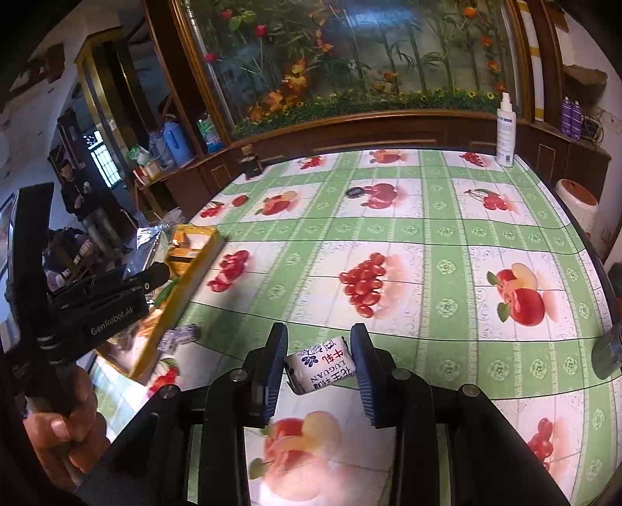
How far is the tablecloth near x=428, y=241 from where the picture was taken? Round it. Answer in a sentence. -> It's 29 centimeters away.
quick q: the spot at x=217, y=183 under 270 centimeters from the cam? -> Yep
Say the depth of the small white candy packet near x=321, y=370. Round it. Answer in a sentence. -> I'd estimate 11 centimeters.
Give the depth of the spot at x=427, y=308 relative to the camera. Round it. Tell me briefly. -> Looks like 23 centimeters.
